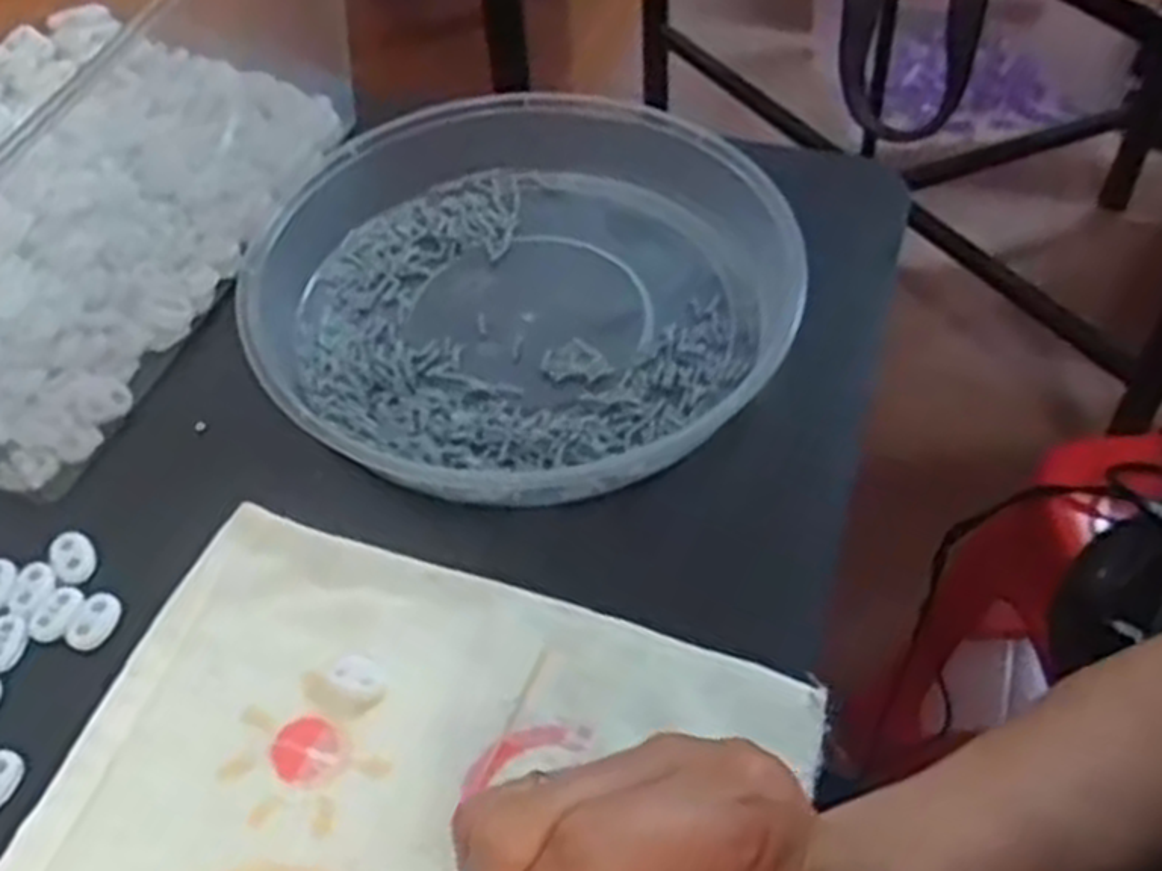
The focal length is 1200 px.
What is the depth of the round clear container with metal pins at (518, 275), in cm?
51.9
